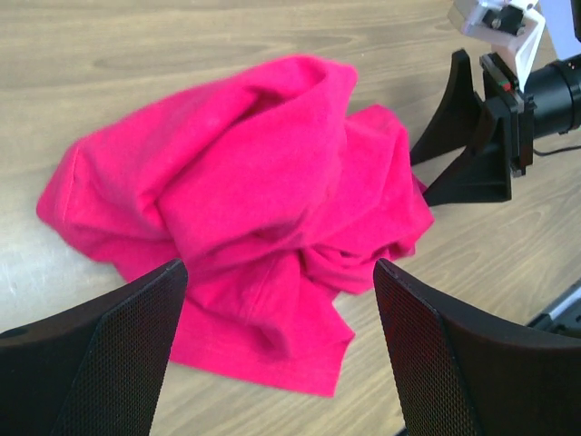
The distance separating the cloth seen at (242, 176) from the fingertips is 70mm.
